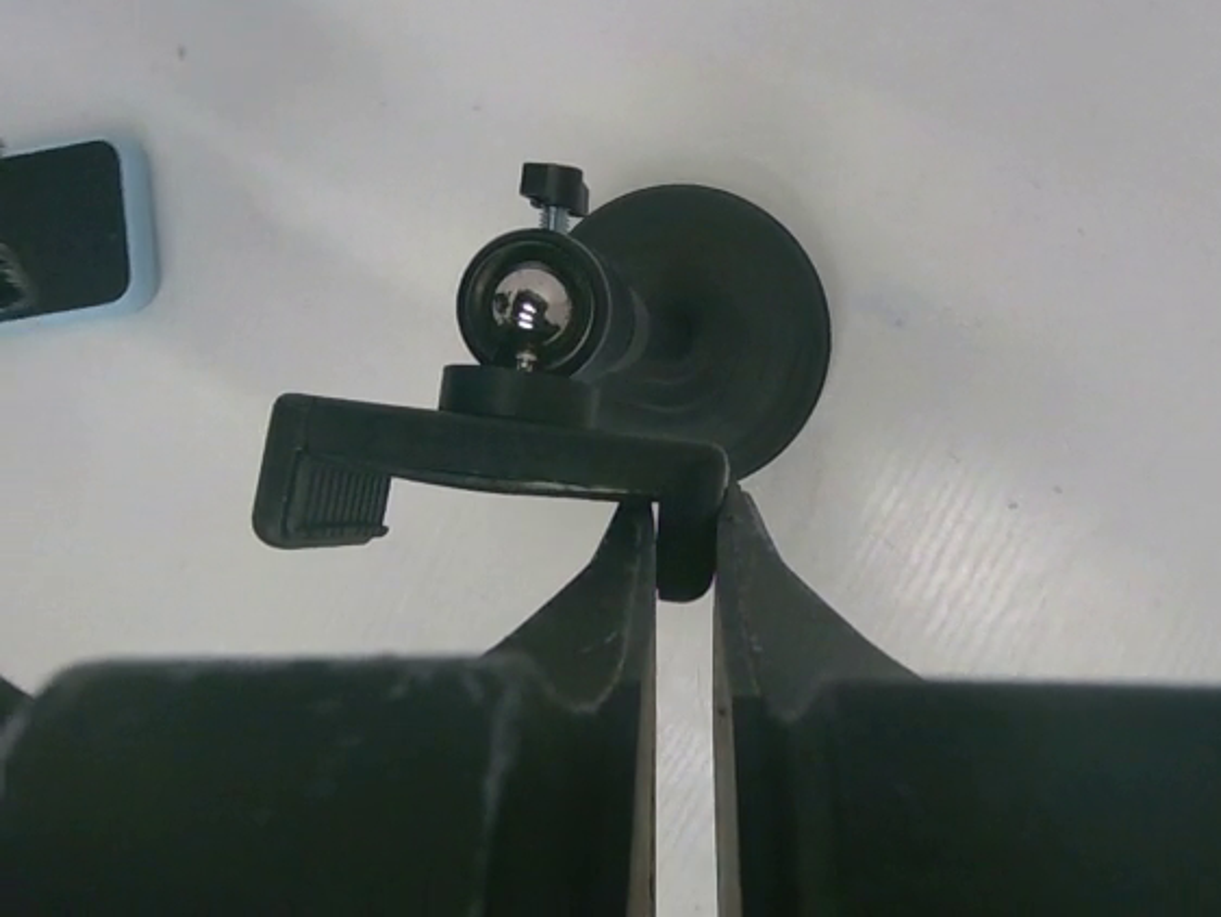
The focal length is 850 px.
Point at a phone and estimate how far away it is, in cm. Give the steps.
Pixel: (74, 201)
Edge pixels: (67, 144), (80, 315)
Apparent size = sqrt((80 - 67)**2 + (315 - 144)**2) = 171 px
True size ~ 7.2 cm
Distance = focal length * true size / apparent size = 850 * 7.2 / 171 = 35.8 cm
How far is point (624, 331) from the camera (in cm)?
15.0
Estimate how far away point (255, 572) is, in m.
0.342
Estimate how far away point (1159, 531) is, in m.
0.296
